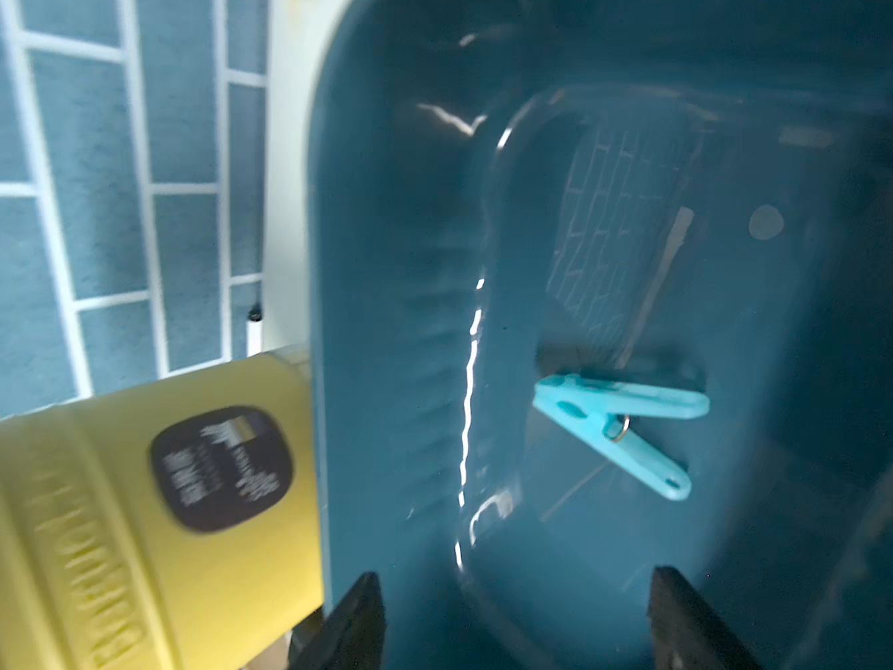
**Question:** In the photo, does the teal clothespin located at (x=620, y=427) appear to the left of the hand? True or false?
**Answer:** false

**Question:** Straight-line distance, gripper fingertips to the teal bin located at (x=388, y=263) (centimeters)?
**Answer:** 9 cm

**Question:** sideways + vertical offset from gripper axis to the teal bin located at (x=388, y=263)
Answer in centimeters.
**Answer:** left by 4 cm, up by 4 cm

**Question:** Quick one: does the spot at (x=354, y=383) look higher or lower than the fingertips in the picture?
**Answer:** higher

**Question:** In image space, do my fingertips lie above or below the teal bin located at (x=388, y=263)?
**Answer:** below

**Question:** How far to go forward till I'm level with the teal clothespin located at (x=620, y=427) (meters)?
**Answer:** 0.06 m

